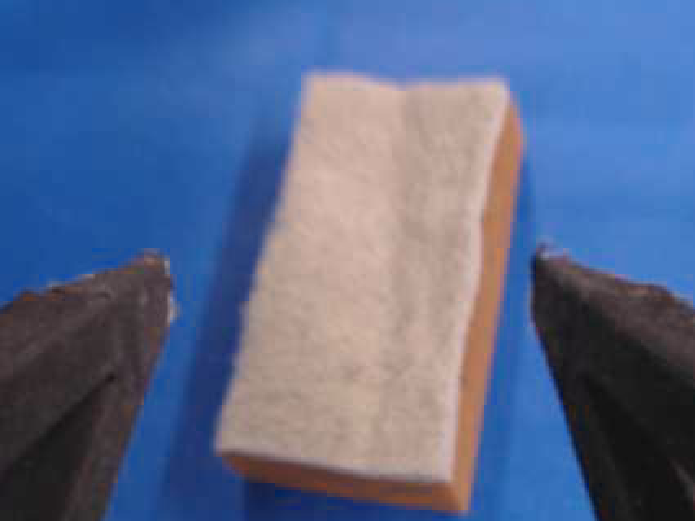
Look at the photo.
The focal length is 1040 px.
Q: how far is it the sponge near <376, 291> to the surface at <354, 502>
(in metres) Return JSON.
A: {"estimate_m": 0.050}
Q: Measure how far the surface at <30, 276> and the surface at <4, 116> are from each other. (in metres) Return JSON.
A: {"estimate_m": 0.060}
Q: How far off is the sponge near <376, 291> from whoever took this picture, in metres? Return JSON.
A: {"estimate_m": 0.240}
Q: Roughly how far is the surface at <689, 172> from the surface at <249, 288> in the actual scene, in metres? Return JSON.
A: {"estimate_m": 0.117}
Q: the depth at the surface at <584, 98>, in metres? Return JSON.
A: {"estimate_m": 0.282}
Q: Please report the distance between the lens and the surface at <689, 172>. (in metres) Return JSON.
A: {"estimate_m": 0.265}
Q: What depth would a depth sensor at the camera report for the surface at <7, 516>, in metres? Return JSON.
A: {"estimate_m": 0.130}
Q: Along the viewing direction, how far away is the surface at <354, 502>, in metres? Return JSON.
A: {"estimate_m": 0.245}
